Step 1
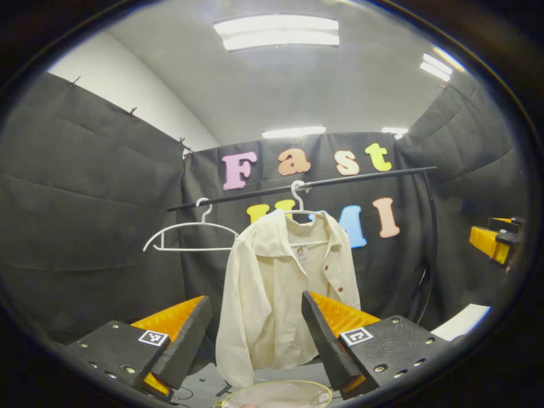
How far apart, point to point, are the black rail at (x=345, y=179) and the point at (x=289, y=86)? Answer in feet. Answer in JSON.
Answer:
{"answer_ft": 7.6}
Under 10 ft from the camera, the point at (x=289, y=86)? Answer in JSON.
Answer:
{"answer": true}
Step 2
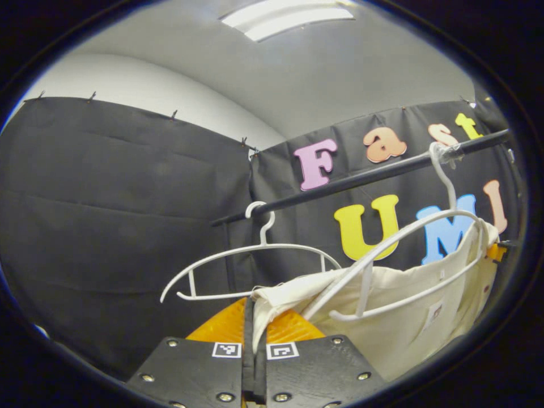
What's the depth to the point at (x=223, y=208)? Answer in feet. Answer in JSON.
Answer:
{"answer_ft": 3.5}
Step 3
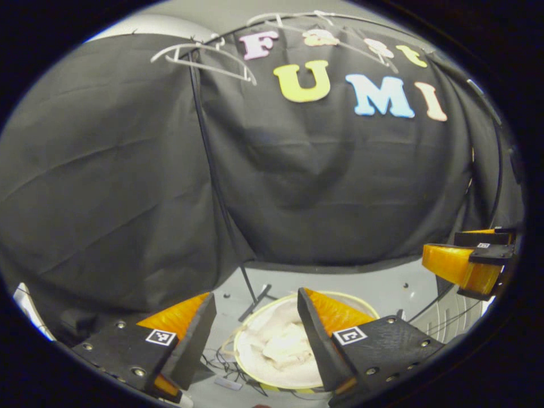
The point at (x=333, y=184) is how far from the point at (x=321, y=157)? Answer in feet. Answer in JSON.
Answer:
{"answer_ft": 0.4}
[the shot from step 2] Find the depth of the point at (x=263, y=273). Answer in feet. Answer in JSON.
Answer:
{"answer_ft": 3.3}
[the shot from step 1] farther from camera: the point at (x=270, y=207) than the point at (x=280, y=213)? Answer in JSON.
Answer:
{"answer": true}
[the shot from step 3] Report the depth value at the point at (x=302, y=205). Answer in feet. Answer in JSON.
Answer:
{"answer_ft": 2.1}
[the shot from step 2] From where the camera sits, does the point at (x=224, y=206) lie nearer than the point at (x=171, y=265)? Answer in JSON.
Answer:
{"answer": false}
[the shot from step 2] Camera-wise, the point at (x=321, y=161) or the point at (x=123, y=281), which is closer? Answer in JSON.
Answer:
{"answer": "point at (x=123, y=281)"}
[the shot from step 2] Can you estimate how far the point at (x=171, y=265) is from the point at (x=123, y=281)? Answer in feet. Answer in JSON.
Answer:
{"answer_ft": 0.9}
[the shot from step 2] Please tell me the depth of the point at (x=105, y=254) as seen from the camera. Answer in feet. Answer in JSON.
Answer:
{"answer_ft": 1.6}
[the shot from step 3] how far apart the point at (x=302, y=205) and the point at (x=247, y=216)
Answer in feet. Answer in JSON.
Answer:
{"answer_ft": 0.8}
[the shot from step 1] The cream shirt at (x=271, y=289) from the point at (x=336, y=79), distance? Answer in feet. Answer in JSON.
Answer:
{"answer_ft": 8.7}
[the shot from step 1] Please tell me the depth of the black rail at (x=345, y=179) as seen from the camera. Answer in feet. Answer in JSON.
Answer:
{"answer_ft": 1.8}
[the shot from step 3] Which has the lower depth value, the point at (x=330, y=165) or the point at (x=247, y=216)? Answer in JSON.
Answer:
{"answer": "point at (x=330, y=165)"}
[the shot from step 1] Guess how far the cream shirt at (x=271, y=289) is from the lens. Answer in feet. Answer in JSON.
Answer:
{"answer_ft": 1.4}
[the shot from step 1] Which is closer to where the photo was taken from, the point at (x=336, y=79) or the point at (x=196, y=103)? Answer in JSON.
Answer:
{"answer": "point at (x=336, y=79)"}
